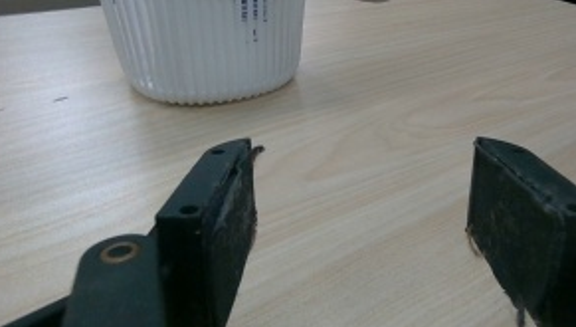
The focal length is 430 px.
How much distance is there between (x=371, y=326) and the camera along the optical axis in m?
0.160

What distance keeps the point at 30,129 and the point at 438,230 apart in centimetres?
24.5

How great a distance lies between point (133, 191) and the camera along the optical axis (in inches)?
8.87

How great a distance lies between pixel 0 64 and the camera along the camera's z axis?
358 mm

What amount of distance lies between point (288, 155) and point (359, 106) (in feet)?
0.294

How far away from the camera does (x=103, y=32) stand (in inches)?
16.99

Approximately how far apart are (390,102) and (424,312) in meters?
0.192

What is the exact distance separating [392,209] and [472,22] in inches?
17.06

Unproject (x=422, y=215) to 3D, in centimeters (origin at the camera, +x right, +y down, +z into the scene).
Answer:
(6.9, 2.6, 21.4)

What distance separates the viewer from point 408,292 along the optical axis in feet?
0.567

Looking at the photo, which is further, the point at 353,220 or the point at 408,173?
the point at 408,173

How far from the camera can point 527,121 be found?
0.304m

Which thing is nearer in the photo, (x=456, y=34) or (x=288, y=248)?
(x=288, y=248)

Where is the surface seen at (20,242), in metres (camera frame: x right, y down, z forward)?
(-0.113, 0.033, 0.195)

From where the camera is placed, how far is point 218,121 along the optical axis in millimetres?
288

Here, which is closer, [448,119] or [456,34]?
[448,119]

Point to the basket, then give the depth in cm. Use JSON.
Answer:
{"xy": [198, 24], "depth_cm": 27.6}

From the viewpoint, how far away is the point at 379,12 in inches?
21.95
